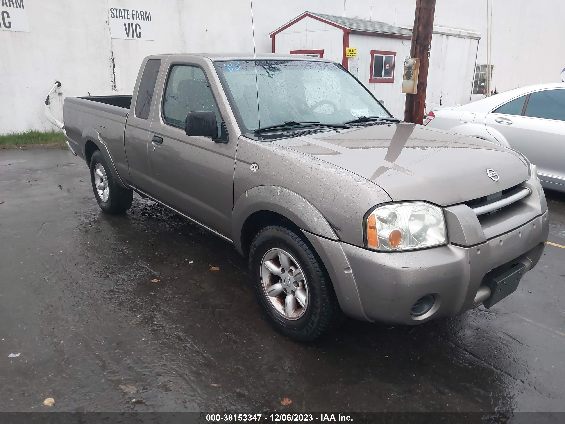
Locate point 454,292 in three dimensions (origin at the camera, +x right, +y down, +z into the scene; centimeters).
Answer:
(96, 45, 247)

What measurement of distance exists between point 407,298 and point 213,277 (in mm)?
2096

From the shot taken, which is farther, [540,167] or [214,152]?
[540,167]

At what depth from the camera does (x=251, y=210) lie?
3.10 metres

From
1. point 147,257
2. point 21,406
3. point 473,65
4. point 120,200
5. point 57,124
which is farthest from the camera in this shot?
point 473,65

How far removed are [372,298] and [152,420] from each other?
4.52 ft

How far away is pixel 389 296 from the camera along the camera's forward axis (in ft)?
7.84

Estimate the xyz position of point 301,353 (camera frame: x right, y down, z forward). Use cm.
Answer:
(13, 94, 295)

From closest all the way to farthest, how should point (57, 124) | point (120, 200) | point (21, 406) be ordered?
point (21, 406) → point (120, 200) → point (57, 124)

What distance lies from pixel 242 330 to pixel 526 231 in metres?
2.02

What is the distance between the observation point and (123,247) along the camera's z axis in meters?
4.63

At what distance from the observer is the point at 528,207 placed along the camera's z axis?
298 cm

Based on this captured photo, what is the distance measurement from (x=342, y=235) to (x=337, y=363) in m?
0.92

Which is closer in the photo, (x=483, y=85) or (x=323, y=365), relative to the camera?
(x=323, y=365)

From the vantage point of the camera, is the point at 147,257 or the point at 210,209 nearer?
the point at 210,209

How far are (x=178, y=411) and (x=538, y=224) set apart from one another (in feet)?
8.34

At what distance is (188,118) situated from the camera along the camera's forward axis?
10.5ft

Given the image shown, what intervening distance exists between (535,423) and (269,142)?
232cm

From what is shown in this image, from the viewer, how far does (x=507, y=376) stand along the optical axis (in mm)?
2771

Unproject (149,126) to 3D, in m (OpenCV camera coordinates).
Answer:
(-1.28, -0.82, 4.24)

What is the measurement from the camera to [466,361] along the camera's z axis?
2902mm

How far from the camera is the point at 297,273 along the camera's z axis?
291cm

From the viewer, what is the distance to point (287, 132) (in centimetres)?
336
